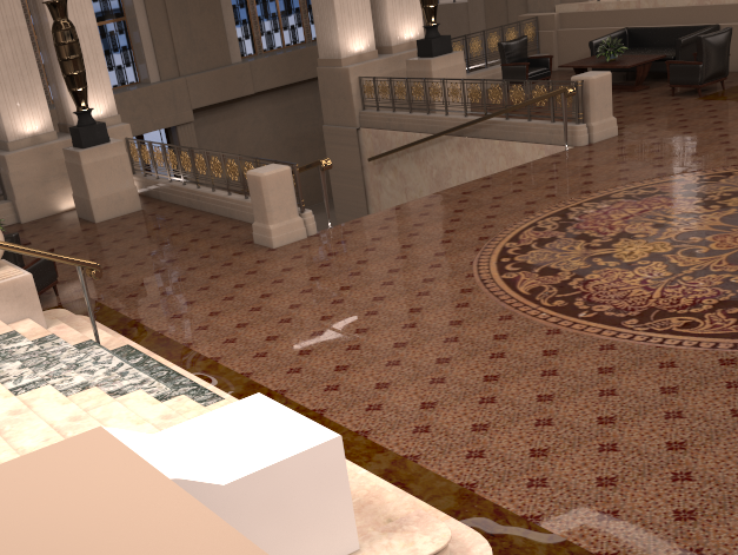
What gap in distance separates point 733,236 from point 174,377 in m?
5.19

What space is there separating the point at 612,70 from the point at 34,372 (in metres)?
13.6

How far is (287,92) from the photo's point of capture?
1006 inches

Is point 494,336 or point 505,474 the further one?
point 494,336

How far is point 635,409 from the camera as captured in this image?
6688 mm

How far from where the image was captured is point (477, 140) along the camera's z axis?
617 inches

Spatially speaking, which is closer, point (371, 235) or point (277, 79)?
point (371, 235)

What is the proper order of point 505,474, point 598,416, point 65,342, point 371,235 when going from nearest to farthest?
point 505,474 → point 598,416 → point 65,342 → point 371,235

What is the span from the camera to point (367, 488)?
584 cm

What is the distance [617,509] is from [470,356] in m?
2.49

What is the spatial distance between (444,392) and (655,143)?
291 inches

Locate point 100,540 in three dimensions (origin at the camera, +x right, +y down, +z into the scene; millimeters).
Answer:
(-1086, 1051, 4039)

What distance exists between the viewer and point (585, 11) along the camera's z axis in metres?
19.8

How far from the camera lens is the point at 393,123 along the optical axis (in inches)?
680

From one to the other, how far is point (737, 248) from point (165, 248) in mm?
6327

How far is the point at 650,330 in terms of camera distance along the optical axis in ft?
26.0

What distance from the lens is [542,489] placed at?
5.87m

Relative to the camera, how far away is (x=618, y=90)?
17.4m

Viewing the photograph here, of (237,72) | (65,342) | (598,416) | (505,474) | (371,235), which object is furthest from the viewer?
(237,72)

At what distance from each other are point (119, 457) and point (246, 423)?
0.78 m

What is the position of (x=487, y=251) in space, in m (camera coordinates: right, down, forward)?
(1.15, -0.23, 10.39)

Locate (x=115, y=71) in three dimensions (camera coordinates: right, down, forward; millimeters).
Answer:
(-5538, -4444, 23367)
